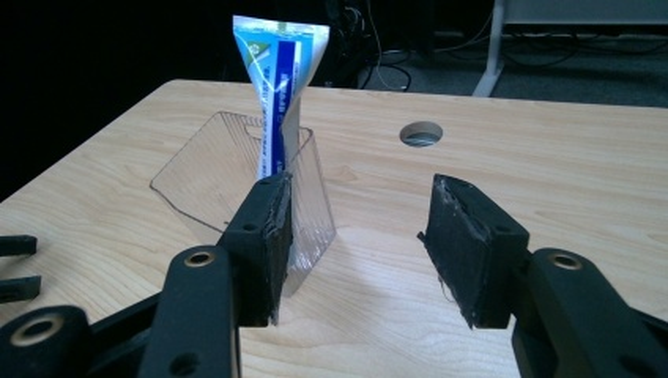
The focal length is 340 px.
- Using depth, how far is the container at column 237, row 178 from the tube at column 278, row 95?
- 149 mm
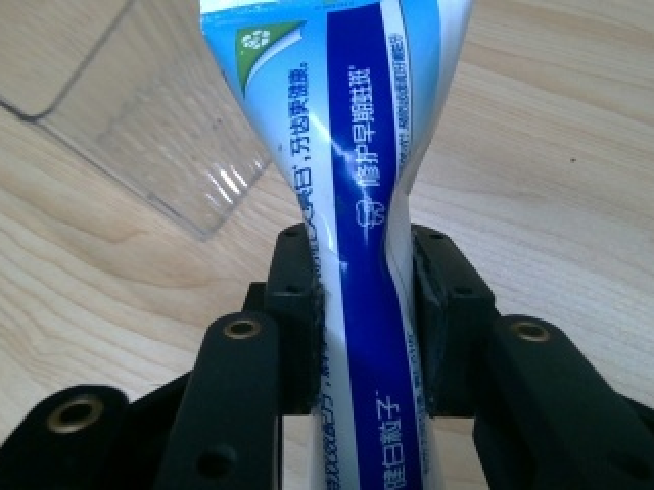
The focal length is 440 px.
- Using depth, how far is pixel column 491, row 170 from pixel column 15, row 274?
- 243 mm
